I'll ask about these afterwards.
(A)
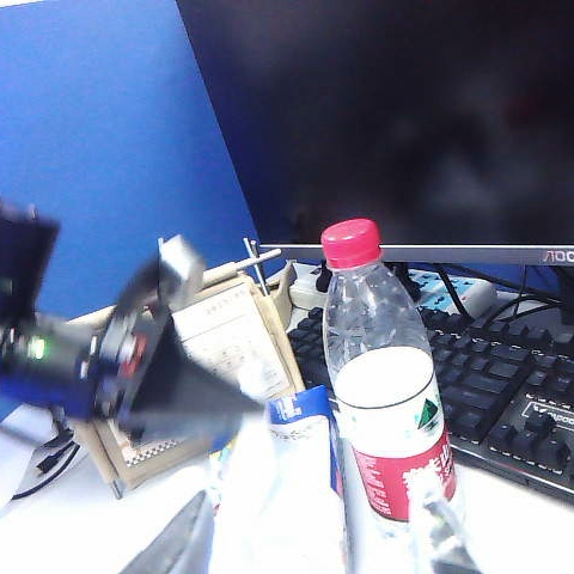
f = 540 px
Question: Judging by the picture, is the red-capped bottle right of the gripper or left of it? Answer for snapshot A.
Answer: right

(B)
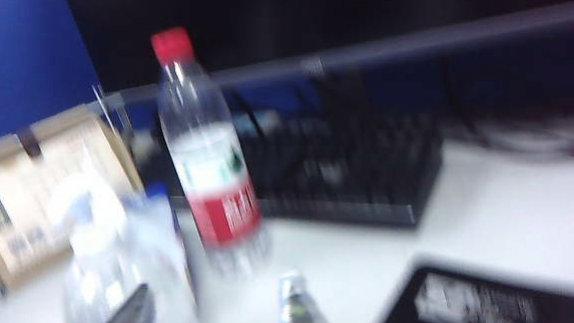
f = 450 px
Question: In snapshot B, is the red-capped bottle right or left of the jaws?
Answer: left

